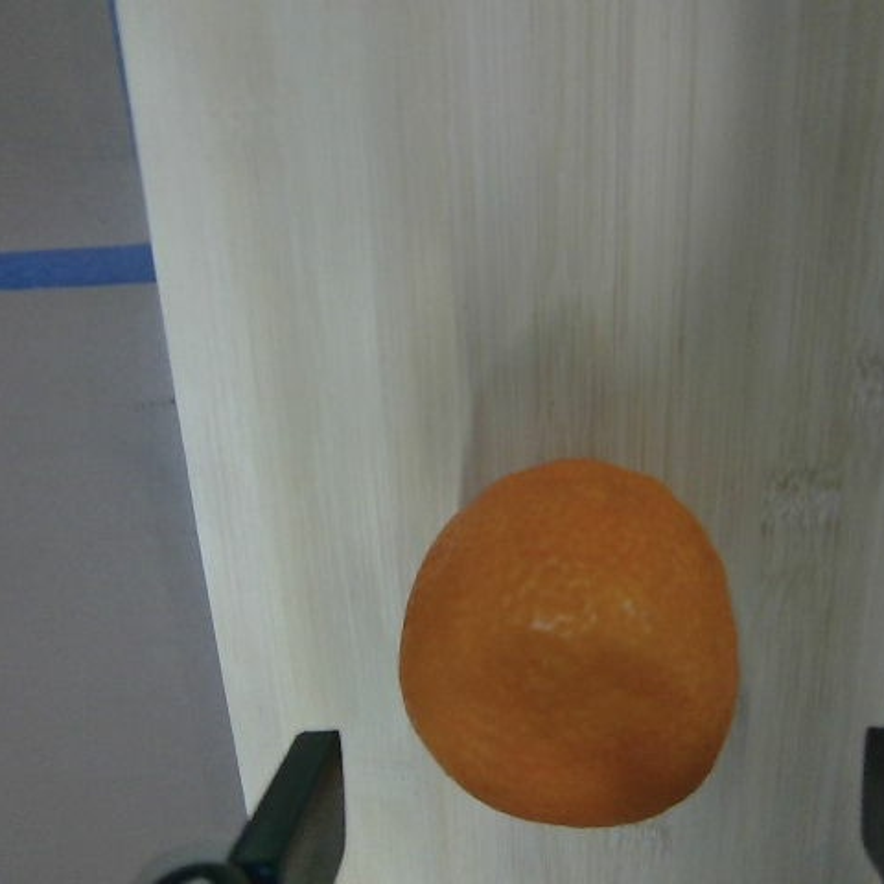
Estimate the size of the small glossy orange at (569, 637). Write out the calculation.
True size ≈ 6.3 cm
Edges: (569, 461), (569, 825)
Size in pixels = 825 − 461 = 364 px
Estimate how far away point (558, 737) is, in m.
0.13
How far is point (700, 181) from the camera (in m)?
0.15
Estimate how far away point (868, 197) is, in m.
0.15
